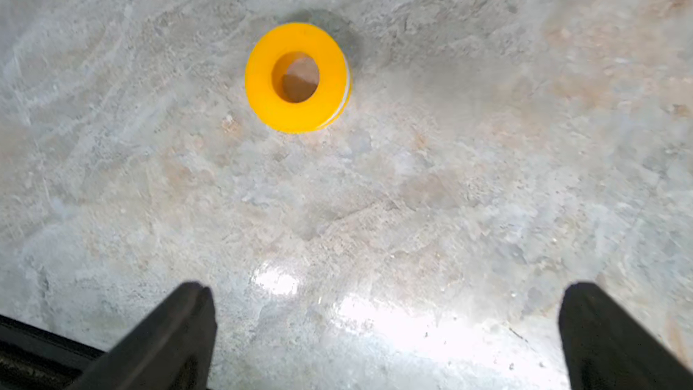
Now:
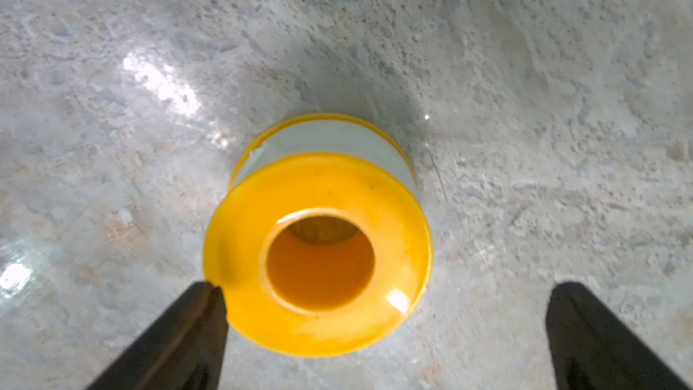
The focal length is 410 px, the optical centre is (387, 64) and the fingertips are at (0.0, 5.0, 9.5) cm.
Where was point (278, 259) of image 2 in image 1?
[283, 85]
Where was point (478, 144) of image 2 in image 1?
[363, 0]
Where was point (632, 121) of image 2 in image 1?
out of view
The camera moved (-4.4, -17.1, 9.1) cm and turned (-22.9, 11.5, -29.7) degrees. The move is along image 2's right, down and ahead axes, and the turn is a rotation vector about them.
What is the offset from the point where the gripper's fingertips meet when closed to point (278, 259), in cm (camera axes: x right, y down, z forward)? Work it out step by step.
In image 1: (283, 85)
Lens distortion: small
With the camera's turn undone = (283, 85) rotated by (22.9, -11.5, 29.7) degrees = (228, -173)
Shift in y = -173 - 259 = -432 px
Pixels from centre = -173 - 64 = -237 px
Depth = (focal length * move down - pixels from centre * move ahead) / shift = (410 * (-17.1) - (-237) * 9.1) / (-432) = (-7011 - (-2156.7)) / (-432) = -4854.3 / (-432) = 11.2 cm
Right of the camera: about -3.0 cm
Down from the camera: about 5.0 cm
From the fingertips = (right, down, depth) - fingertips = (-3.0, 5.0, 11.2) - (0.0, 5.0, 9.5) = (-3.0, 0.0, 1.7) cm
If I closed now, would that point be between the fingertips? no
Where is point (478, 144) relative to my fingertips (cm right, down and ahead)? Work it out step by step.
In image 1: (363, 0)
Lens distortion: small
With the camera's turn undone = (363, 0) rotated by (22.9, -11.5, 29.7) degrees = (360, -215)
Shift in y = -215 - 144 = -359 px
Pixels from centre = -215 - 64 = -279 px
Depth = (focal length * move down - pixels from centre * move ahead) / shift = (410 * (-17.1) - (-279) * 9.1) / (-359) = (-7011 - (-2538.9)) / (-359) = -4472.1 / (-359) = 12.5 cm
Right of the camera = (x - centre x) * depth / focal length = (478 - 387) * 12.5 / 410 = 2.8 cm
Down from the camera = (y - centre y) * depth / focal length = (144 - 64) * 12.5 / 410 = 2.4 cm
From the fingertips = (right, down, depth) - fingertips = (2.8, 2.4, 12.5) - (0.0, 5.0, 9.5) = (2.8, -2.6, 3.0) cm
If I closed now, would that point be between the fingertips? no
